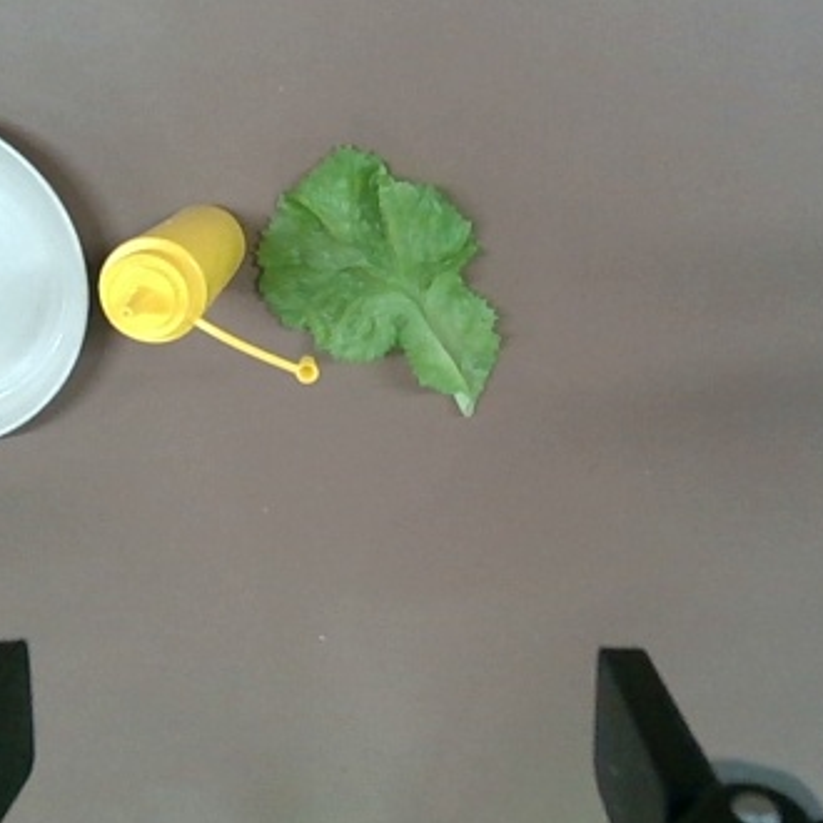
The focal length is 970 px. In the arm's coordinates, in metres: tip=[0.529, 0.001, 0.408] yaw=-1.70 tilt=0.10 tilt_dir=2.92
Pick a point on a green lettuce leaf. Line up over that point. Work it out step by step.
Green lettuce leaf: pixel (365, 250)
Where the gripper would land: (365, 273)
Gap right in the image ≈ 0.000 m
Gap up in the image ≈ 0.014 m
Image right, in the arm's axes = (cos(yaw), sin(yaw)) = (cos(-1.70), sin(-1.70)) = (-0.129, -0.992)
Image up, in the arm's axes = (-sin(yaw), cos(yaw)) = (0.992, -0.129)
Move = gap right · image right + gap up · image up = 0.000 · (-0.129, -0.992) + 0.014 · (0.992, -0.129) = (0.014, -0.002) m
New position = tip + move = (0.529, 0.001) + (0.014, -0.002) = (0.543, -0.001) m
Distance to move = √(0.014² + (-0.002)²) = 0.014 m
Lined up to begin with (within 0.02 m)? 0.014 < 0.02, so yes
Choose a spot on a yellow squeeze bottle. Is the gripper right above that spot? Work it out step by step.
Yellow squeeze bottle: pixel (165, 275)
Where the gripper would land: (365, 273)
Gap right in the image ≈ -0.082 m
Gap up in the image ≈ 0.025 m
Image right, in the arm's axes = (cos(yaw), sin(yaw)) = (cos(-1.70), sin(-1.70)) = (-0.129, -0.992)
Image up, in the arm's axes = (-sin(yaw), cos(yaw)) = (0.992, -0.129)
Move = gap right · image right + gap up · image up = -0.082 · (-0.129, -0.992) + 0.025 · (0.992, -0.129) = (0.035, 0.078) m
New position = tip + move = (0.529, 0.001) + (0.035, 0.078) = (0.564, 0.079) m
Distance to move = √(0.035² + 0.078²) = 0.085 m
Lined up (within 0.02 m)? 0.085 ≥ 0.02, so no
